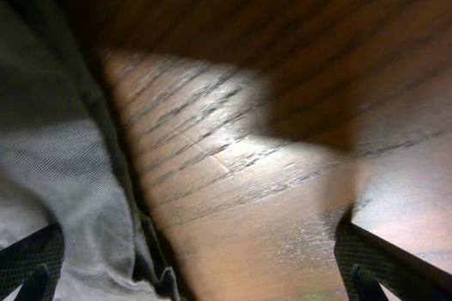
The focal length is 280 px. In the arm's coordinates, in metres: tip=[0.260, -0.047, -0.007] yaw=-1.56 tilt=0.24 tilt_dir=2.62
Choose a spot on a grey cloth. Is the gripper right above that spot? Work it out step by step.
Grey cloth: at (26, 172)
Going straight down, the gripper lands at: (200, 223)
Error right in the image ≈ -0.055 m
Error up in the image ≈ 0.026 m
Image right, in the arm's axes = (cos(yaw), sin(yaw)) = (cos(-1.56), sin(-1.56)) = (0.011, -1.000)
Image up, in the arm's axes = (-sin(yaw), cos(yaw)) = (1.000, 0.011)
Move = error right * image right + error up * image up = -0.055 * (0.011, -1.000) + 0.026 * (1.000, 0.011) = (0.025, 0.055) m
Goal = tip + move = (0.260, -0.047) + (0.025, 0.055) = (0.285, 0.008) m
Distance to move = sqrt(0.025^2 + 0.055^2) = 0.060 m
Lined up (within 0.02 m)? 0.060 >= 0.02, so no
